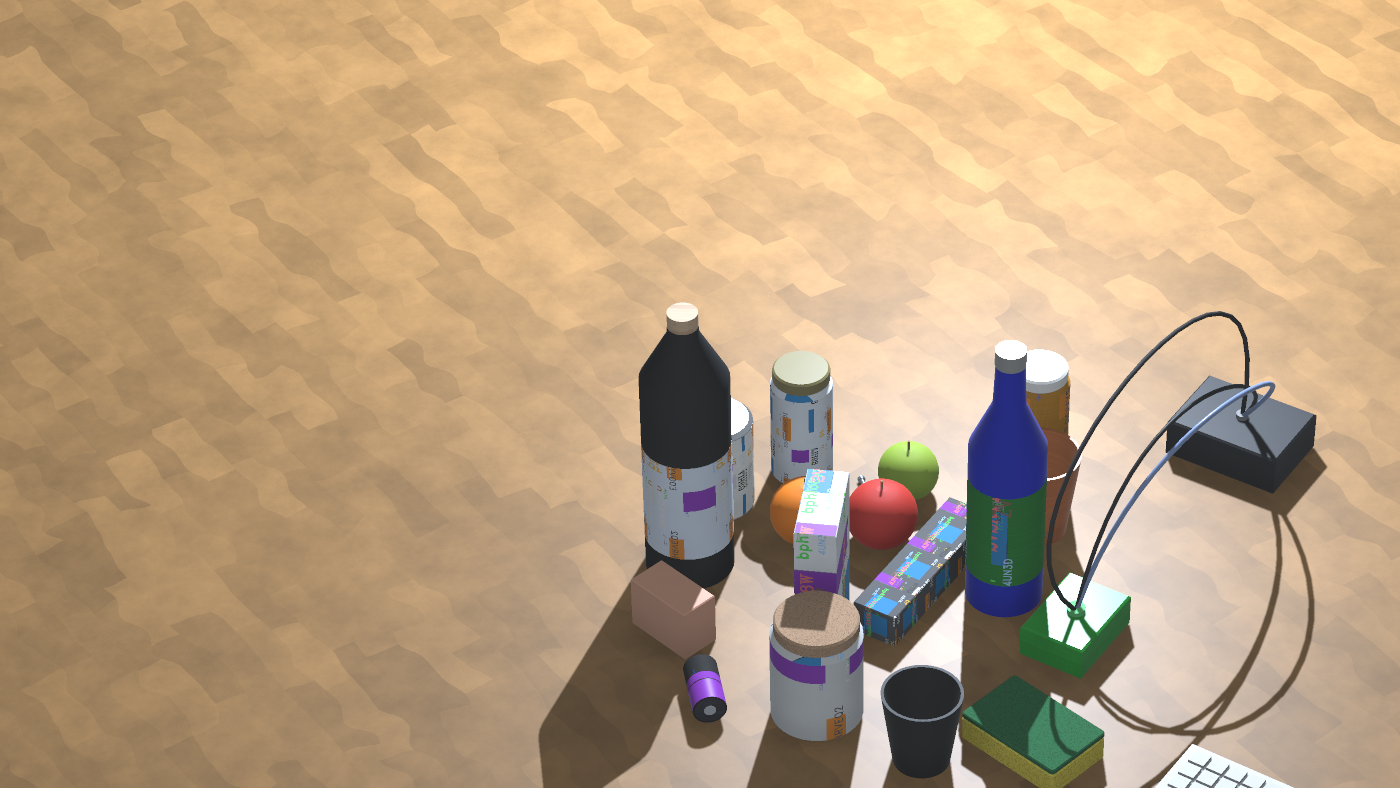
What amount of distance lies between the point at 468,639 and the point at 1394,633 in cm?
89.6

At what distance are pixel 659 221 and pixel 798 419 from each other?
19.56 inches

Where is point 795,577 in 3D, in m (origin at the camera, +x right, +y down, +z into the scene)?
(0.090, 0.173, 3.906)

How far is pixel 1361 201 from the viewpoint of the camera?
4562 millimetres

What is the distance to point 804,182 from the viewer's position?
4614 mm

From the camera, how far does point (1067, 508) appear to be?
4103mm

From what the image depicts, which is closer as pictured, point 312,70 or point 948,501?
point 948,501

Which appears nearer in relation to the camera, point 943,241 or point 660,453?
point 660,453

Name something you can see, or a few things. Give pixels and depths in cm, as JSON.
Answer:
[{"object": "jar", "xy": [816, 666], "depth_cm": 384.3}, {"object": "sponge", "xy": [1033, 734], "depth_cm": 386.4}]

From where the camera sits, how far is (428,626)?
13.287 feet

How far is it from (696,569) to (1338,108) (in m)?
1.085

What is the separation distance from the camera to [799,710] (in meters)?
3.883

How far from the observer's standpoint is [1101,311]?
441.8 cm

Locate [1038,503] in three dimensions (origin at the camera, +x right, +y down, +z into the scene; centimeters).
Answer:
(32.3, 10.5, 396.8)

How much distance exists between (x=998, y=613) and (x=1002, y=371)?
28.2 centimetres

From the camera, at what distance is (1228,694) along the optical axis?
3948 mm

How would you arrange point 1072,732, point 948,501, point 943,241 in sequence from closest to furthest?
point 1072,732, point 948,501, point 943,241

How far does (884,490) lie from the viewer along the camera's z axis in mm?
4092
